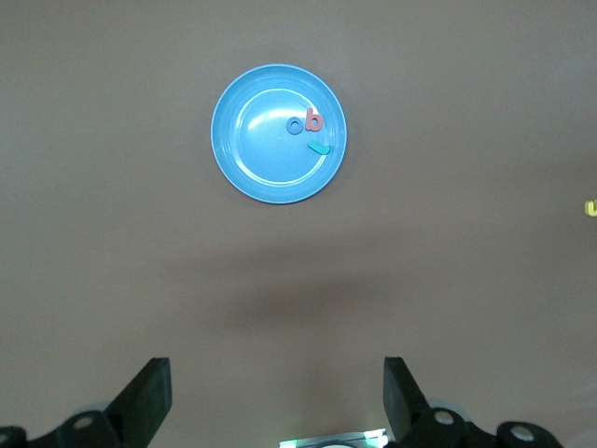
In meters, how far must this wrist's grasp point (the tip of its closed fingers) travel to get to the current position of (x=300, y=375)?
0.507

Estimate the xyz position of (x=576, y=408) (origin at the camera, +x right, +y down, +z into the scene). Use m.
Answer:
(0.505, 0.331, 0.660)

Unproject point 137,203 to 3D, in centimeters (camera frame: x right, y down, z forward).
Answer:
(-25.7, -3.9, 56.5)

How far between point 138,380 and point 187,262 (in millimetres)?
475

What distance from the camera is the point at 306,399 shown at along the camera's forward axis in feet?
2.104

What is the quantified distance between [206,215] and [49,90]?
290mm

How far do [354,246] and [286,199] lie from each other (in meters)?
0.137

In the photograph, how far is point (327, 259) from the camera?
23.30 inches

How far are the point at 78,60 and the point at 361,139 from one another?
0.432m

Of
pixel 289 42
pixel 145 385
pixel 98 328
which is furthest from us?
pixel 98 328

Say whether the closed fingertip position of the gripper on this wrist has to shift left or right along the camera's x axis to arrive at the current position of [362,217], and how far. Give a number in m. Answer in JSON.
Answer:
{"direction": "right", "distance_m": 0.108}

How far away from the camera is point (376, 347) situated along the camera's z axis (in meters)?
0.625

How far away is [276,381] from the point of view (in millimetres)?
632

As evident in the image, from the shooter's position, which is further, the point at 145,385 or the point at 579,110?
the point at 579,110

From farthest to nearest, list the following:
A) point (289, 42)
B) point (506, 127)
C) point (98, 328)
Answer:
point (98, 328), point (506, 127), point (289, 42)

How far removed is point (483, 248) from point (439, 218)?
0.306 ft

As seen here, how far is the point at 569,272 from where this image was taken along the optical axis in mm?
610

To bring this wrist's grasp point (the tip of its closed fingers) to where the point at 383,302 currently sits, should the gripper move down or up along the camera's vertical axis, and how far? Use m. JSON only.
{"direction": "down", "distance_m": 0.064}

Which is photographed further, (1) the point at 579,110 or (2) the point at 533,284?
(2) the point at 533,284

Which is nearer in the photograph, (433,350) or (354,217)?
(354,217)

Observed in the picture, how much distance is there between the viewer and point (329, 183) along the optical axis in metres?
0.568

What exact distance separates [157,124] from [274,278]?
0.300m

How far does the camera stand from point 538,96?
552mm

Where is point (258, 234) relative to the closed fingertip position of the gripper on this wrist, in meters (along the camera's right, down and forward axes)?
(-0.058, -0.052, 0.416)

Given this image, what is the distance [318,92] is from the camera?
0.528 m

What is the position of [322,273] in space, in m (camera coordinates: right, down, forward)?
(0.034, 0.075, 0.596)

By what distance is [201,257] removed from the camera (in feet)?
1.917
